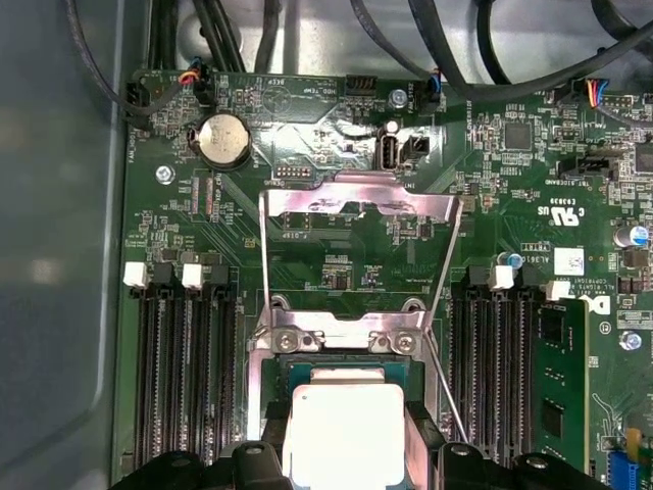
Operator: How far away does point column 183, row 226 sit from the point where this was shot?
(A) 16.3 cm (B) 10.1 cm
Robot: (A) 16.3 cm
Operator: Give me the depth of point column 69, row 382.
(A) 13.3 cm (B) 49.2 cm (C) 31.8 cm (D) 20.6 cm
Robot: (A) 13.3 cm
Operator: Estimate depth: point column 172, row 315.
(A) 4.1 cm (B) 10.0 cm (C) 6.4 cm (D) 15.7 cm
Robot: (D) 15.7 cm
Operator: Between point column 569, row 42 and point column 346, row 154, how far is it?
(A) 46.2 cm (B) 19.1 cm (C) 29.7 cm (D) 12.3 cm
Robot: (D) 12.3 cm
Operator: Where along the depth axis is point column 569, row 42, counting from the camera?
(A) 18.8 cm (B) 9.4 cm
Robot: (A) 18.8 cm
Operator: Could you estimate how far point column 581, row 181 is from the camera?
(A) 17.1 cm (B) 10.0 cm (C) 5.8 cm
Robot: (A) 17.1 cm
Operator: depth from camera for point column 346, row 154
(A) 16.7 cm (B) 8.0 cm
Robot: (A) 16.7 cm
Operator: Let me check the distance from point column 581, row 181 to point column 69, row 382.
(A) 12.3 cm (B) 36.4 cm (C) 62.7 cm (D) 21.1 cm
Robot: (D) 21.1 cm
